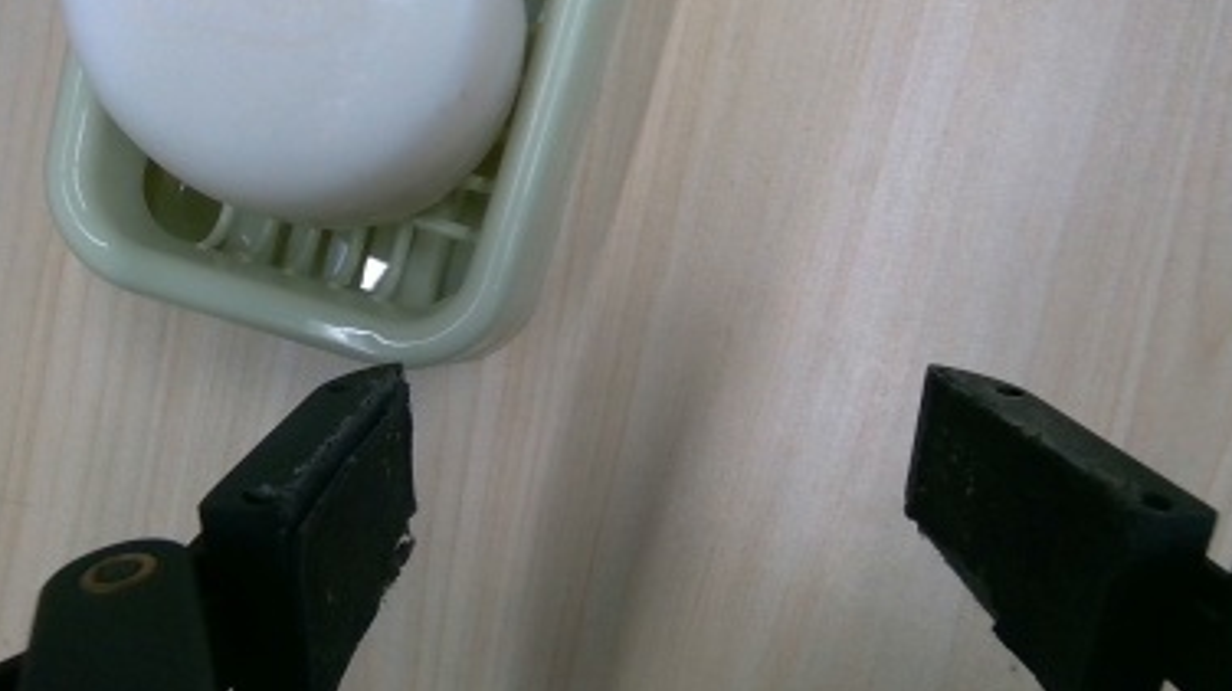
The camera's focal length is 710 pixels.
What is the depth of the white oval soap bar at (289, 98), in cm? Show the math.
Actual size ≈ 6.0 cm
Edge pixels: (99, 98), (512, 98)
Apparent size = 512 - 99 = 413 px
Distance = focal length × actual size / apparent size = 710 × 6.0 / 413 = 10.3 cm
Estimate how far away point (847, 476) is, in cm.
15.6
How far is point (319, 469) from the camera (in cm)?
7.1
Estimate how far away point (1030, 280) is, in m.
0.151
